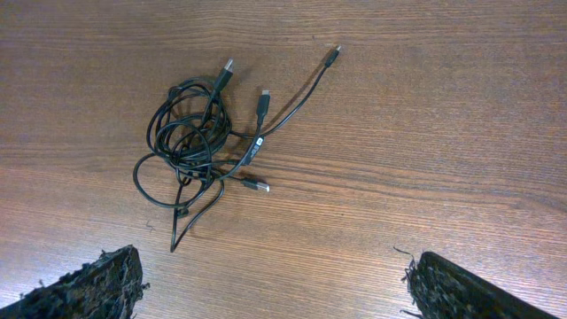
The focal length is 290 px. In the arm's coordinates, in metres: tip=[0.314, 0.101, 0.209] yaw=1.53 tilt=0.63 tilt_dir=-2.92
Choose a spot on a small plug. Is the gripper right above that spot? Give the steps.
Small plug: at (251, 182)
Going straight down, the gripper lands at: (320, 228)
Offset right in the picture: about -0.074 m
Offset up in the picture: about 0.048 m
Picture right, in the arm's axes = (cos(yaw), sin(yaw)) = (cos(1.53), sin(1.53)) = (0.041, 0.999)
Picture up, in the arm's axes = (-sin(yaw), cos(yaw)) = (-0.999, 0.041)
Move = offset right * picture right + offset up * picture up = -0.074 * (0.041, 0.999) + 0.048 * (-0.999, 0.041) = (-0.051, -0.072) m
Goal = tip + move = (0.314, 0.101) + (-0.051, -0.072) = (0.263, 0.029) m
Distance to move = sqrt((-0.051)^2 + (-0.072)^2) = 0.088 m
Lined up (within 0.02 m)? 0.088 >= 0.02, so no
